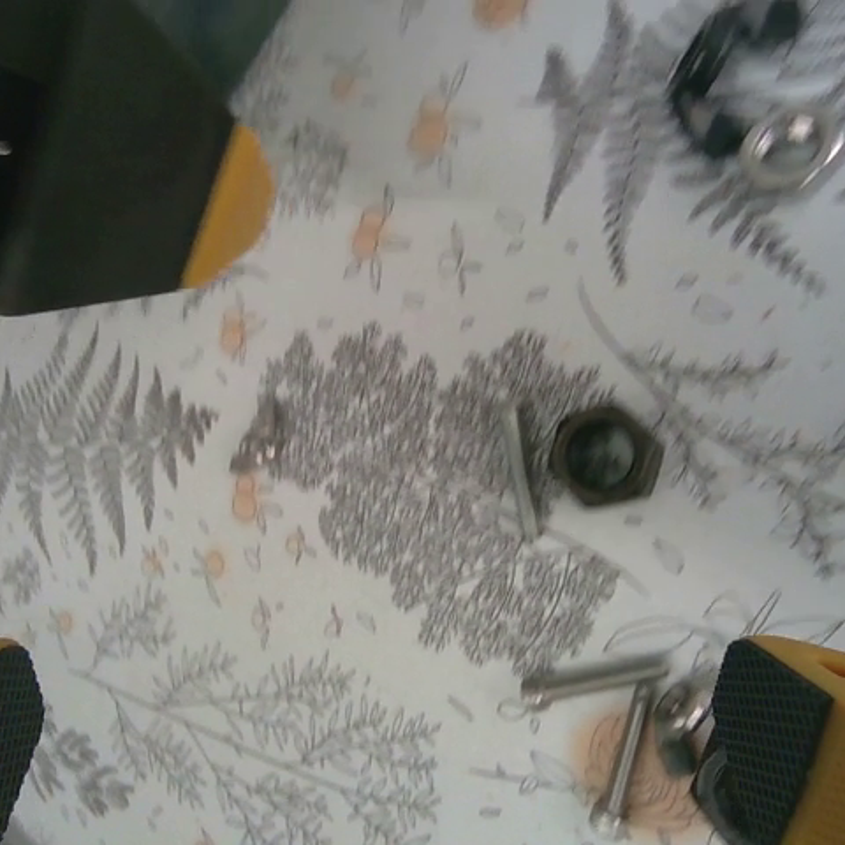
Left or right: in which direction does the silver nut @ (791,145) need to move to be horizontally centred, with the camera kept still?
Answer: Left.
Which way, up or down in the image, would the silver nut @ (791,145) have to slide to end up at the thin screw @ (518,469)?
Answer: Down.
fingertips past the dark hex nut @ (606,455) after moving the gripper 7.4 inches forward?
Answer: Yes.
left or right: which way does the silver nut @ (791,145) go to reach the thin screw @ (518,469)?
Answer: Left.
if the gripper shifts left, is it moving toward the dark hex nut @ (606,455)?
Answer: No.
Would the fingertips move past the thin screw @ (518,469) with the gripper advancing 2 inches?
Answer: No.
